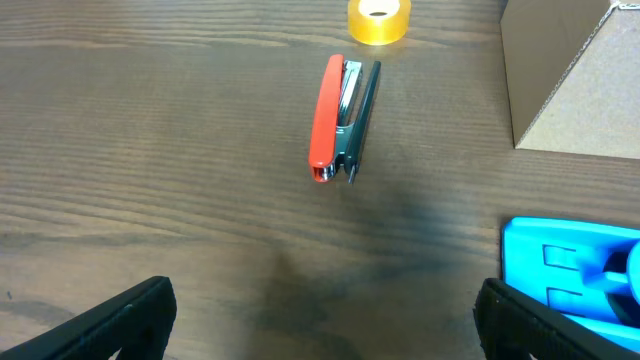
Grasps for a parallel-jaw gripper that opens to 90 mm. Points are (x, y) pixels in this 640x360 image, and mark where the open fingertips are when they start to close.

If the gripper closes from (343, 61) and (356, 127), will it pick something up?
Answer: No

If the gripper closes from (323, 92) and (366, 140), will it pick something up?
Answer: No

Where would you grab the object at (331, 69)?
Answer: [[306, 110], [384, 120]]

